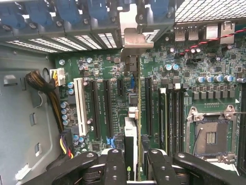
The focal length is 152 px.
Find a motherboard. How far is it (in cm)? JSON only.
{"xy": [103, 73], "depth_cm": 22.7}
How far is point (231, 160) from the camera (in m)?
0.237
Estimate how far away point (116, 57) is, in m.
0.223
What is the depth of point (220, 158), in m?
0.237
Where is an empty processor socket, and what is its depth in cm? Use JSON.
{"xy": [209, 136], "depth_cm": 23.5}
